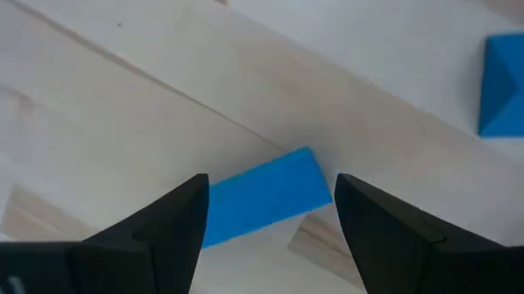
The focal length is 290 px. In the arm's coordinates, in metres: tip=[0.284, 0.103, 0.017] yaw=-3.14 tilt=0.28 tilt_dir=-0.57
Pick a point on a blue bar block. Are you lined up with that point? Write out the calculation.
Blue bar block: pixel (261, 197)
Where the gripper would land: (280, 171)
Offset right in the picture ≈ -0.008 m
Offset up in the picture ≈ -0.012 m
Picture right, in the arm's axes = (cos(yaw), sin(yaw)) = (cos(-3.14), sin(-3.14)) = (-1.000, -0.002)
Picture up, in the arm's axes = (-sin(yaw), cos(yaw)) = (0.002, -1.000)
Move = offset right × picture right + offset up × picture up = -0.008 × (-1.000, -0.002) + (-0.012) × (0.002, -1.000) = (0.008, 0.012) m
New position = tip + move = (0.284, 0.103) + (0.008, 0.012) = (0.292, 0.115) m
Distance to move = √(0.008² + 0.012²) = 0.014 m
Lined up (within 0.02 m)? 0.014 < 0.02, so yes
